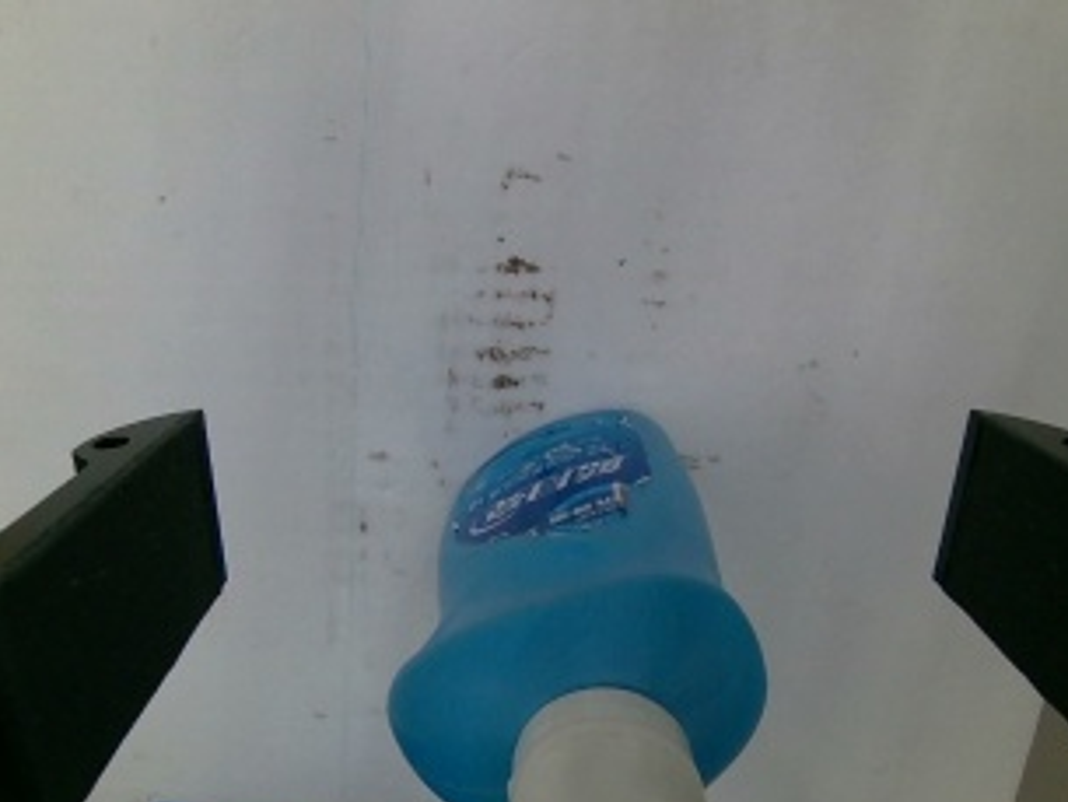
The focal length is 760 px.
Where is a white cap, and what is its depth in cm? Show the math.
Location: (607, 779)
Edges: (516, 765), (691, 765)
Span in pixels = 691 - 516 = 175 px
Real span ≈ 2.9 cm
Distance from the camera = focal length * real span / span in pixels = 760 * 2.9 / 175 = 12.6 cm
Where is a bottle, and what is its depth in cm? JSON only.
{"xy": [576, 705], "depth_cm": 13.5}
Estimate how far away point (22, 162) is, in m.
0.30
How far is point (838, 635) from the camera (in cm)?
31.9
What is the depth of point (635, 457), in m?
0.23
